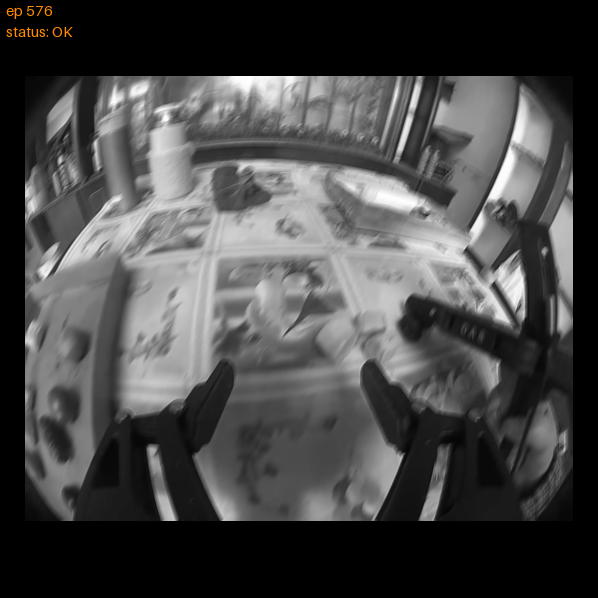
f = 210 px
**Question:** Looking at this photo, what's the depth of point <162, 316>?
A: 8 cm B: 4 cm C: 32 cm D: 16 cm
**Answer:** D

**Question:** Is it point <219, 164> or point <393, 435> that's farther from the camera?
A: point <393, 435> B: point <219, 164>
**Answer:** B

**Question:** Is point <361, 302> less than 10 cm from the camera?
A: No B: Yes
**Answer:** A

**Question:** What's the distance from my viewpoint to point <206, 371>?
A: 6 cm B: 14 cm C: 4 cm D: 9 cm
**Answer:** B

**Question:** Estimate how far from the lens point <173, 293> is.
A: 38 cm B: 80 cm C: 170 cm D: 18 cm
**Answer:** D

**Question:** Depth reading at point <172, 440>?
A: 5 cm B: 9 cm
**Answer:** A

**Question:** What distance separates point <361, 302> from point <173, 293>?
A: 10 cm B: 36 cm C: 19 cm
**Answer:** C

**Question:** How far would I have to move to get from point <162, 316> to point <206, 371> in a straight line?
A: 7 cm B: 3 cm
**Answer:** A

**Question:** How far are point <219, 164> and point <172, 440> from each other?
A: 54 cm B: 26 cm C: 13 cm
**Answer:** A

